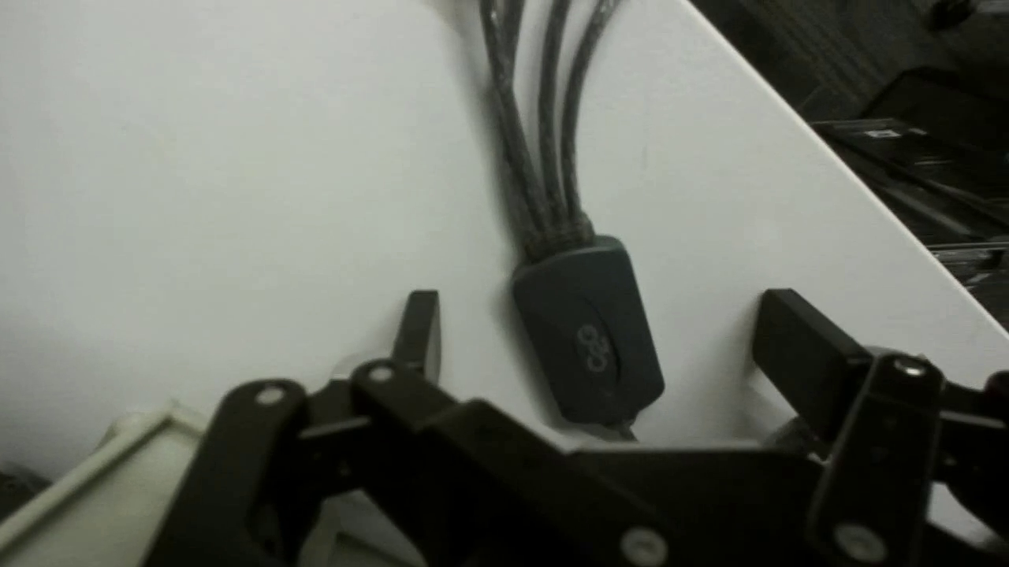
Quick one: is the black plug seen at 576,294 under 6 cm wide?
yep
Work out how far the black plug seen at 576,294 is from the camera's viewpoint. In cm, please.
13.4 cm
